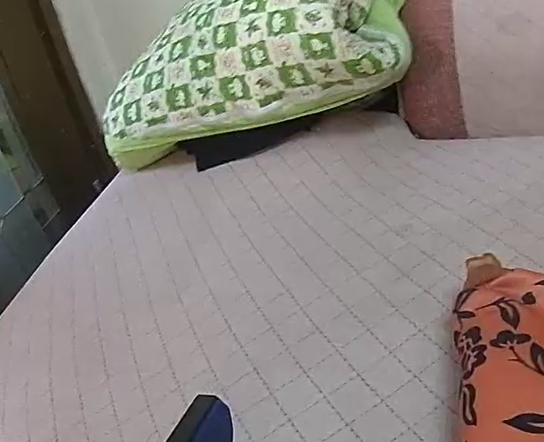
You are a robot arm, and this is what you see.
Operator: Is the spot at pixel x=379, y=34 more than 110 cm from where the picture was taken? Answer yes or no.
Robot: no
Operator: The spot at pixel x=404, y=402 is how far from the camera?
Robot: about 36.1 cm
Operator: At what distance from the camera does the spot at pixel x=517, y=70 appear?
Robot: about 65.5 cm
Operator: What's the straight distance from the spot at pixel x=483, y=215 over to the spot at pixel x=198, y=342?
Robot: about 32.7 cm
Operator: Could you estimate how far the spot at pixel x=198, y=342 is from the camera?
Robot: about 49.7 cm
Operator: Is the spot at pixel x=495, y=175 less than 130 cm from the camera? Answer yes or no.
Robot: yes
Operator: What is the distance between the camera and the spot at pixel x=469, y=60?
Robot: about 68.9 cm
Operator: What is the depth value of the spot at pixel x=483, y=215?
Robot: about 52.4 cm
